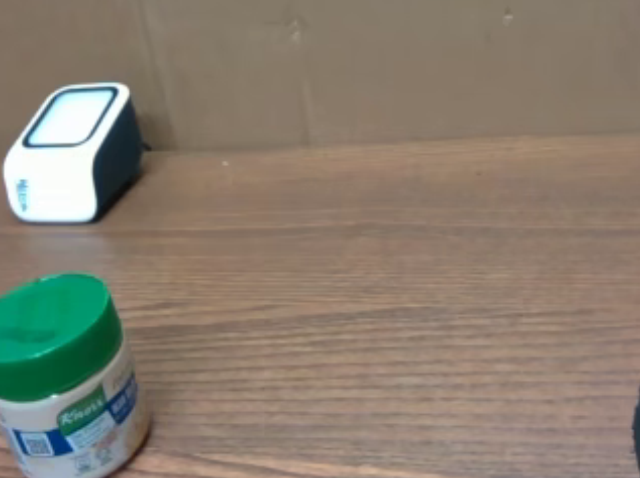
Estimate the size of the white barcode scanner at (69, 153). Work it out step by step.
Actual size ≈ 11.5 cm
Edge pixels: (9, 153), (140, 153)
Apparent size = 140 - 9 = 131 px
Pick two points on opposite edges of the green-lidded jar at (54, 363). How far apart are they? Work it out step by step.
Actual size ≈ 9.9 cm
Edge pixels: (24, 284), (98, 476)
Apparent size = √((98 - 24)² + (476 - 284)²) = 206 px
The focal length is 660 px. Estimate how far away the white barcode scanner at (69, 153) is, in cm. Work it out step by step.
Distance from the camera = focal length × actual size / apparent size = 660 × 11.5 / 131 = 57.9 cm
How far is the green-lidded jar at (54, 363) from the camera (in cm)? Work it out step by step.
Distance from the camera = focal length × actual size / apparent size = 660 × 9.9 / 206 = 31.7 cm
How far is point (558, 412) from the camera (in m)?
0.32
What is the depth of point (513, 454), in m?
0.30
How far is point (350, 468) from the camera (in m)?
0.30
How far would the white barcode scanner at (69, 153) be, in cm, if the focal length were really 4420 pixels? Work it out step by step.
Distance from the camera = focal length × actual size / apparent size = 4420 × 11.5 / 131 = 388.0 cm
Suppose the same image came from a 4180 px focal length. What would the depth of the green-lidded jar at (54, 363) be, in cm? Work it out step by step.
Distance from the camera = focal length × actual size / apparent size = 4180 × 9.9 / 206 = 200.9 cm
